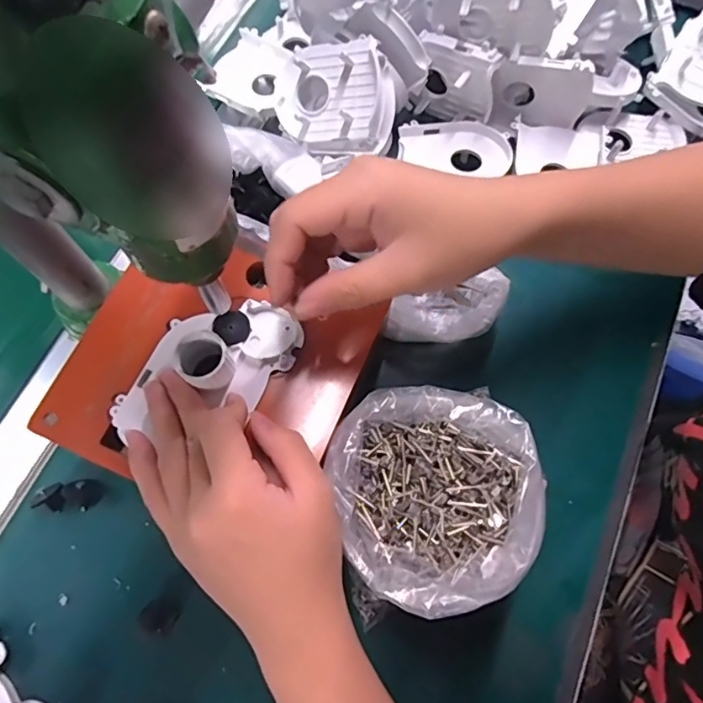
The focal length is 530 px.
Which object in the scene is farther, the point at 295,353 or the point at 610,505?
the point at 610,505

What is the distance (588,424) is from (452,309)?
123 millimetres

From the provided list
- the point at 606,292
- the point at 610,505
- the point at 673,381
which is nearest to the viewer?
the point at 610,505

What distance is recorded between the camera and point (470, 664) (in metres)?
0.32

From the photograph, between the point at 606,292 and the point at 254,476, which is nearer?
the point at 254,476

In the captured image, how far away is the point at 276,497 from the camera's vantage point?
238mm

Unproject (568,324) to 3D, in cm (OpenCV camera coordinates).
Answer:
(15.7, -2.0, 38.2)

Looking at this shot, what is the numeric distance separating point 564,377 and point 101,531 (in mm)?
322

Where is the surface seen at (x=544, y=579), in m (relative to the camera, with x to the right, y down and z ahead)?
(0.120, 0.141, 0.328)

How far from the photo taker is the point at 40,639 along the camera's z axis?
0.30 metres

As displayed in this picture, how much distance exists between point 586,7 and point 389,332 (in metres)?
0.28

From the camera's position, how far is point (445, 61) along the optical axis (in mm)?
389

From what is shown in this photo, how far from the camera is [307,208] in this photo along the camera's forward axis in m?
0.22

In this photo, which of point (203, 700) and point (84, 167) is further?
point (203, 700)

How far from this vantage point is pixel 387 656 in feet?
1.02

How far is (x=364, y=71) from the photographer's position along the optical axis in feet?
1.19

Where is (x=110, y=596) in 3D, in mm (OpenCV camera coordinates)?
(-144, 146, 316)

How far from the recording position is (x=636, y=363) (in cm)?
37.0

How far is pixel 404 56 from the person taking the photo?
37.7 cm

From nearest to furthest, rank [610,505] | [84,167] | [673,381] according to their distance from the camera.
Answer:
[84,167]
[610,505]
[673,381]

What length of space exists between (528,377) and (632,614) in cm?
15.7

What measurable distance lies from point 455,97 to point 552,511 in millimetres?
312

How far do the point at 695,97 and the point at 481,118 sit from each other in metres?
0.17
